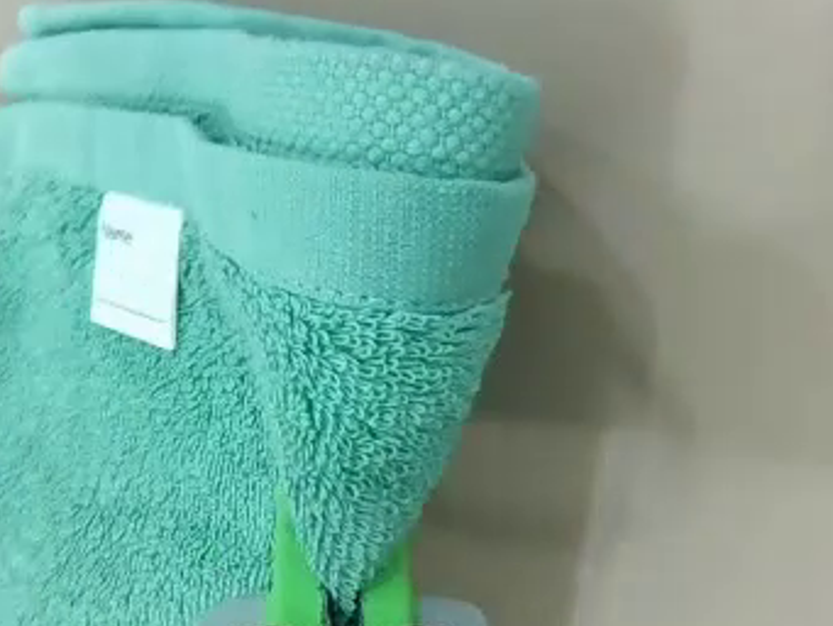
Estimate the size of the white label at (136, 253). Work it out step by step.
Real size: about 2.9 cm
Opposite edges: (132, 336), (140, 202)
Size in pixels = sqrt((140 - 132)^2 + (336 - 202)^2) = 134 px
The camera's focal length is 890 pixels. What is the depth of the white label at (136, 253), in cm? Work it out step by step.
Depth = focal length * real size / size in pixels = 890 * 2.9 / 134 = 19.3 cm
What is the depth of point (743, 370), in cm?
16.8
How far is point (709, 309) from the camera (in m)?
0.170
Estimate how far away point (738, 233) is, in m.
0.166
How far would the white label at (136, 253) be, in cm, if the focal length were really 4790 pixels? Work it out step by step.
Depth = focal length * real size / size in pixels = 4790 * 2.9 / 134 = 103.7 cm
